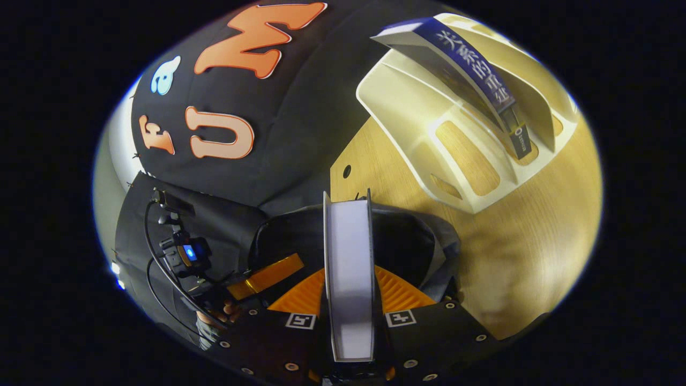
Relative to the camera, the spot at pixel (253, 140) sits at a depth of 56.1 cm.
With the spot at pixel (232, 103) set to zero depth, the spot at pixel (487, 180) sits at -19.3 cm.
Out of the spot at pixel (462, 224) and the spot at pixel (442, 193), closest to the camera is the spot at pixel (442, 193).
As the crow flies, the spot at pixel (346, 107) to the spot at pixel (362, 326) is 62.5 cm.
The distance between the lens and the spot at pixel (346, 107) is 51.7 cm.
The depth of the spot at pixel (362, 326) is 9.2 cm.
